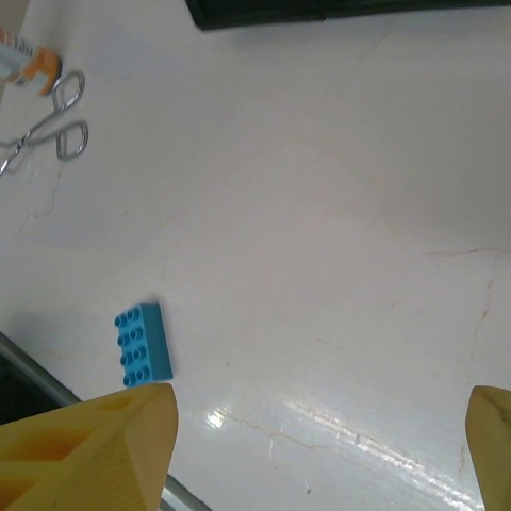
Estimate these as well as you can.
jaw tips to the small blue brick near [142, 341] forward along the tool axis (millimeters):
192
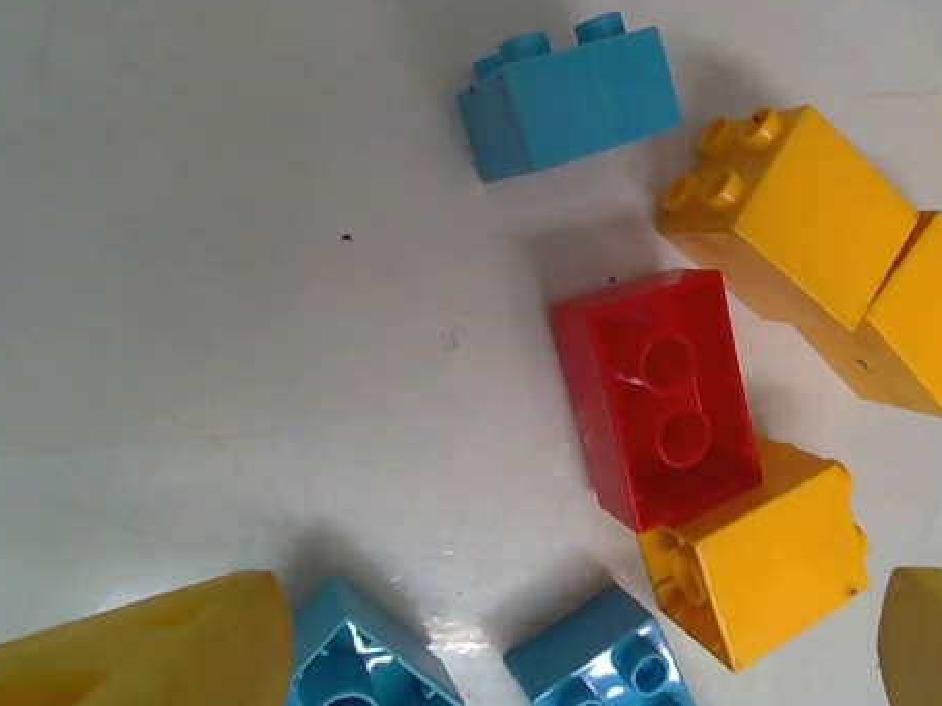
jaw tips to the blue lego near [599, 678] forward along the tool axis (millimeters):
51
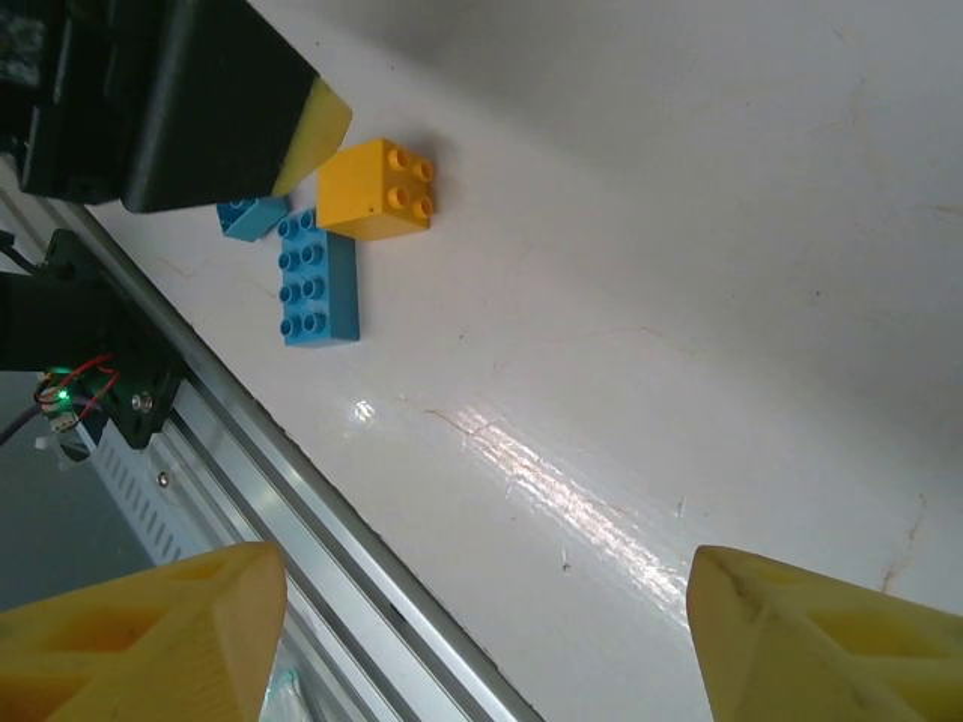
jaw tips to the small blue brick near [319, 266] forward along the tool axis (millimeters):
196
